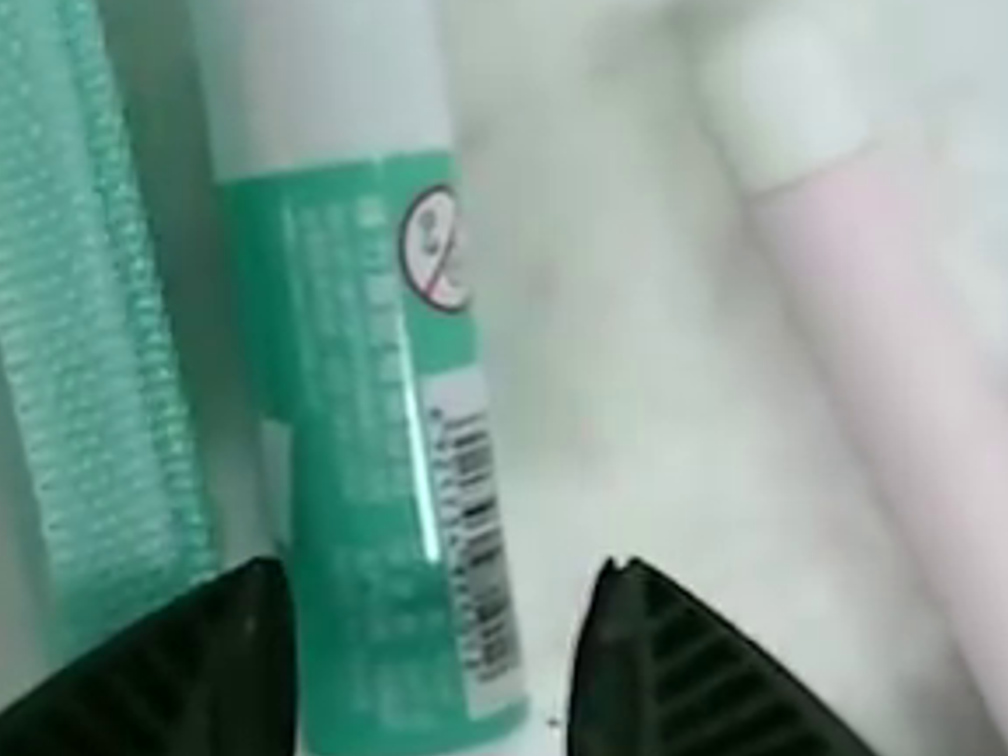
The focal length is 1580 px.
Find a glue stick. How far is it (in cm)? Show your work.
Location: (362, 355)
Edge pixels: (257, 412), (485, 377)
Size in the image = √((485 - 257)² + (412 - 377)²) = 231 px
Physical size ≈ 2.1 cm
Depth = focal length · physical size / size in the image = 1580 · 2.1 / 231 = 14.4 cm
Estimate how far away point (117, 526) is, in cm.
13.6
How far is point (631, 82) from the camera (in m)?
0.16
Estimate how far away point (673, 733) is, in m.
0.11
